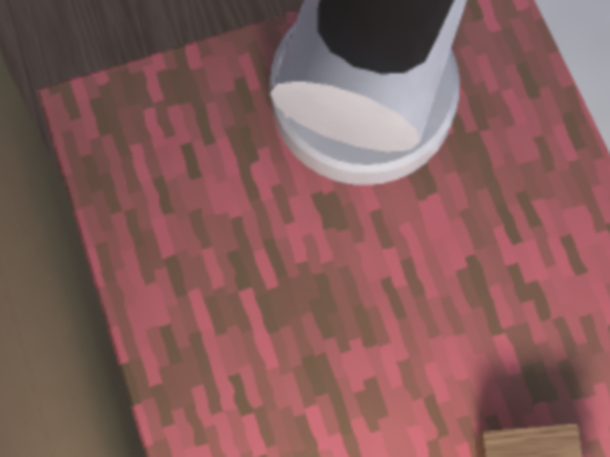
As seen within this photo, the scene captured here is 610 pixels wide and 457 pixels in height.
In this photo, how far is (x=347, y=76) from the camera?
871 mm

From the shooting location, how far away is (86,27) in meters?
1.832

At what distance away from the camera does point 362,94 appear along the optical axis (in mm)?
868

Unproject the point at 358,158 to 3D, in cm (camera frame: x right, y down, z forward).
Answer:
(3.4, -4.5, 97.5)

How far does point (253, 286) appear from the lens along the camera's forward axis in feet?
3.242

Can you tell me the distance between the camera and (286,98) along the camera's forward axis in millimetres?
916

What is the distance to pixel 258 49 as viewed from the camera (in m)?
1.031

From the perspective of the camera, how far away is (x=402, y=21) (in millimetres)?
793

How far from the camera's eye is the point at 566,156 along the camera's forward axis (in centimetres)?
101.4

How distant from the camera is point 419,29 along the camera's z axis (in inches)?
31.95
